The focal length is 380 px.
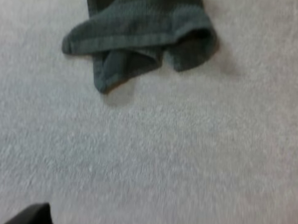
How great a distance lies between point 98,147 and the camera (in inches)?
17.05

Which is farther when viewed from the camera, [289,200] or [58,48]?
[58,48]

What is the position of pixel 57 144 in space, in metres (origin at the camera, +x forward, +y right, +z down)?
(0.437, -0.105, 0.037)

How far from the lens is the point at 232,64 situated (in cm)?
49.0

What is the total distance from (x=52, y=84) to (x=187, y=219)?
236 mm

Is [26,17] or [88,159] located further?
[26,17]

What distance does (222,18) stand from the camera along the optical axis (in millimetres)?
531

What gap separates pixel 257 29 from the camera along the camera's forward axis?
1.706 ft

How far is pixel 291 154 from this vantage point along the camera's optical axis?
42.3cm

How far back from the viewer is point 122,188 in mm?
407

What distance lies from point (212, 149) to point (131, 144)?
93 mm

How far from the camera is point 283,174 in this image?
41.1 centimetres

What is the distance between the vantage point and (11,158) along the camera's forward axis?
0.43 meters

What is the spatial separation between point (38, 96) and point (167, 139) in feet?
0.55

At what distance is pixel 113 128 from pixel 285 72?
230 millimetres

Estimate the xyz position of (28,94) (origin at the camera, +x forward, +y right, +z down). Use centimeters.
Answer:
(47.3, -14.8, -2.1)

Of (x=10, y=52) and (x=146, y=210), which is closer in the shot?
(x=146, y=210)
